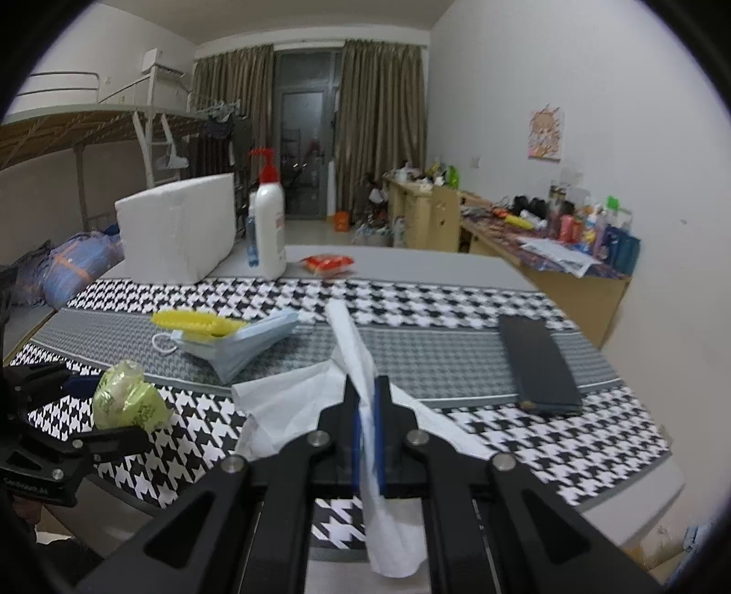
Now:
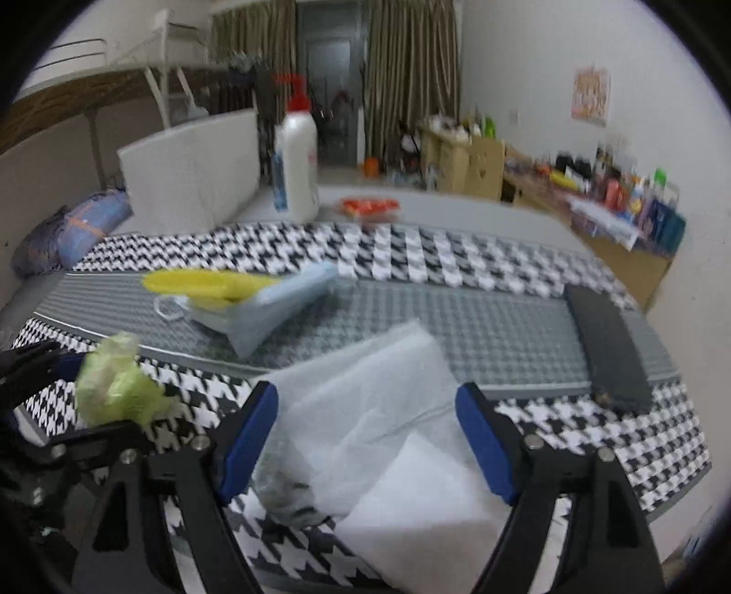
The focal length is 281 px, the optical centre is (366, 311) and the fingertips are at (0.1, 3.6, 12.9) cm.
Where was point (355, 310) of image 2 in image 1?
[312, 347]
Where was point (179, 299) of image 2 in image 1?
[175, 334]
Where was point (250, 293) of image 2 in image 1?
[231, 331]
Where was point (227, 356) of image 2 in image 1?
[213, 381]
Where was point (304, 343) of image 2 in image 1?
[272, 371]
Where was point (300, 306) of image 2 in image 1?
[269, 343]
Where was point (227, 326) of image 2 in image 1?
[213, 355]
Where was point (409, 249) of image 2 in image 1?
[359, 298]
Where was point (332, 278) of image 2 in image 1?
[294, 322]
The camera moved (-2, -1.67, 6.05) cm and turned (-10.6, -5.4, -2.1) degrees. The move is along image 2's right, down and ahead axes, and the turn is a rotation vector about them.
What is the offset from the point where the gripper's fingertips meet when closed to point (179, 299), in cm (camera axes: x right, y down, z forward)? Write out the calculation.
Match in image 1: (175, 334)
Lens distortion: too large to triangulate
Depth by eye ~ 19.0 cm
Right of the camera ~ -15.1 cm
Down from the camera ~ -1.0 cm
Offset = (right, down, depth) - fingertips = (-15.1, -1.0, 19.0) - (0.1, 3.6, 12.9) = (-15.2, -4.6, 6.1) cm
Between the fingers? no
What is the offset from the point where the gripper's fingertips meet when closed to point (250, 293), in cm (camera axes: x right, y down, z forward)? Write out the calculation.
Match in image 1: (231, 331)
Lens distortion: too large to triangulate
Depth by eye ~ 16.1 cm
Right of the camera ~ -7.1 cm
Down from the camera ~ -1.1 cm
Offset = (right, down, depth) - fingertips = (-7.1, -1.1, 16.1) - (0.1, 3.6, 12.9) = (-7.2, -4.7, 3.2) cm
Between the fingers? no
